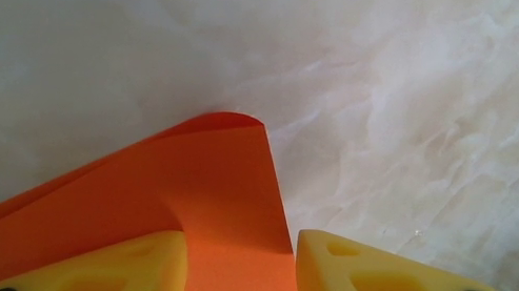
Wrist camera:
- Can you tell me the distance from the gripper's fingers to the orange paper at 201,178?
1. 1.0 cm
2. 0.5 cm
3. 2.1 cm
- 3.
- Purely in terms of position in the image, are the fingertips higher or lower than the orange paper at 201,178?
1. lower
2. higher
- 1.
